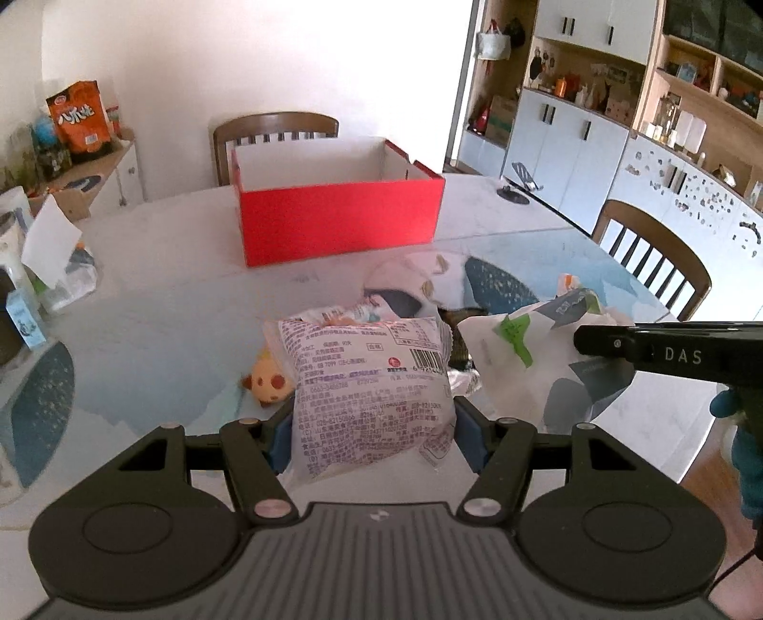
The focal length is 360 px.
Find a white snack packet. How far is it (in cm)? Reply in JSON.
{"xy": [375, 397], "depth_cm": 12.2}
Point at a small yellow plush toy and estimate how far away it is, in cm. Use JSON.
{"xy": [268, 384], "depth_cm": 30.3}
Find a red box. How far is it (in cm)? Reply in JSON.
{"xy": [324, 197], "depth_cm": 41.5}
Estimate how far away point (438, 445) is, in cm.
12.5
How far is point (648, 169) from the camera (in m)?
1.536
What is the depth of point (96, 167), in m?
0.685
